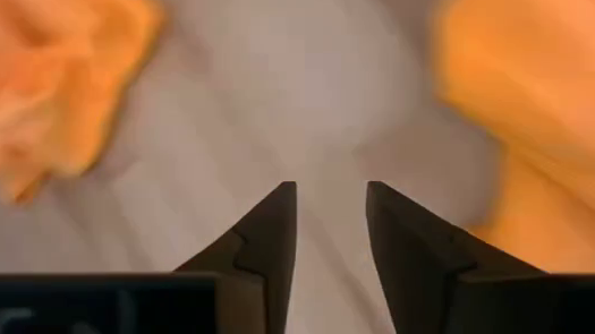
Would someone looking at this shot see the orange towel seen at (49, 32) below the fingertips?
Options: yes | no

no

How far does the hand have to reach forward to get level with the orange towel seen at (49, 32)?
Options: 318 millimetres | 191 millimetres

191 millimetres

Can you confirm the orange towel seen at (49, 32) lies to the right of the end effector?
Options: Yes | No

No

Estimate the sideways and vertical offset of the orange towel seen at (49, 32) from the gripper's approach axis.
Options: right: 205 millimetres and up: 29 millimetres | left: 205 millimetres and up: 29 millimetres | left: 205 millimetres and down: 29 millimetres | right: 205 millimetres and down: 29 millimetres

left: 205 millimetres and up: 29 millimetres

